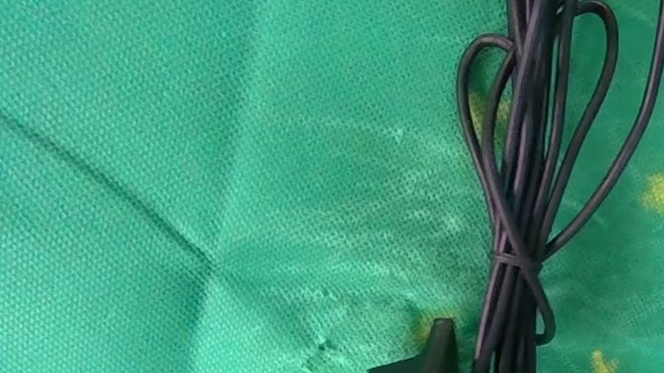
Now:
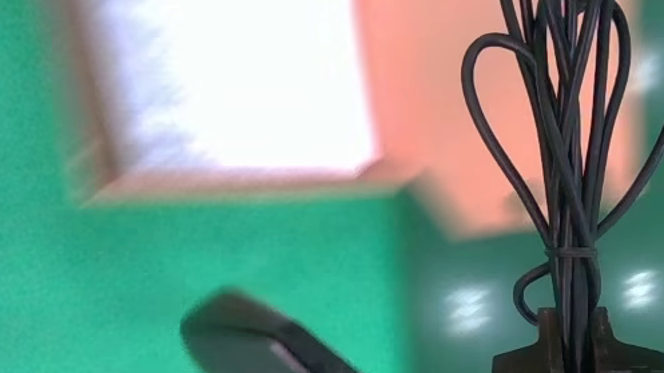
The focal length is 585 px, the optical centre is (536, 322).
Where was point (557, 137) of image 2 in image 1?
moved
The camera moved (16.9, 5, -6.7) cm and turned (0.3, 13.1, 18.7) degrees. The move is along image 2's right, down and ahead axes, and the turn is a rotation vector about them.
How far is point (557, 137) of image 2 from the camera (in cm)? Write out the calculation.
In image 1: it moved, so can't triangulate
Depth ~ 13.0 cm
